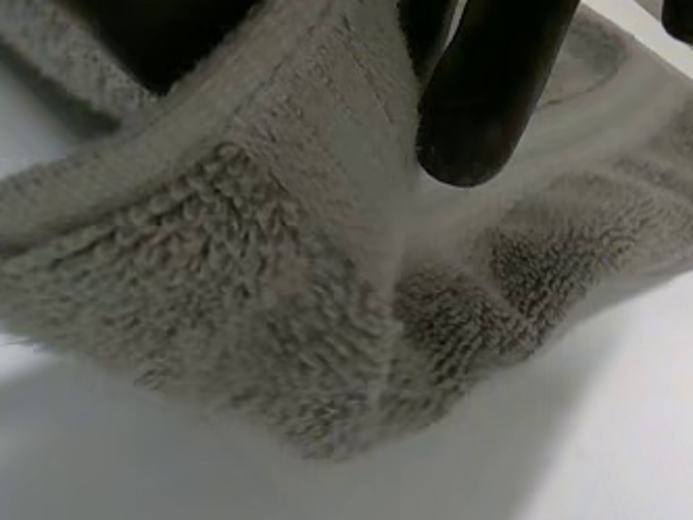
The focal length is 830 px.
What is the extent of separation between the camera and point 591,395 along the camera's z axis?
0.223m

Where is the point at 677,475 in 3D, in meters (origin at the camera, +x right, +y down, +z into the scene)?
(0.092, 0.060, 0.219)

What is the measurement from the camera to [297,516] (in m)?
0.156

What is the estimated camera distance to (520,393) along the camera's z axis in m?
0.209

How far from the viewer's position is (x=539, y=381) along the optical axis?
0.709 feet

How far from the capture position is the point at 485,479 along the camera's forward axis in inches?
7.25

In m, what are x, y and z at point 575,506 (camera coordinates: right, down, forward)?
(0.055, 0.059, 0.192)

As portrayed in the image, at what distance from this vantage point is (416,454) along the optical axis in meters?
0.179

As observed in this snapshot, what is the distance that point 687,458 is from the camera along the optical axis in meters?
0.226

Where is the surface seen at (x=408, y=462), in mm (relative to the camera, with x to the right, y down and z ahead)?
(13, 43, 177)

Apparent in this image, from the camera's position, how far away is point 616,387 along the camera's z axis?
0.759ft

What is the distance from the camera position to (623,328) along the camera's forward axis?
252 mm
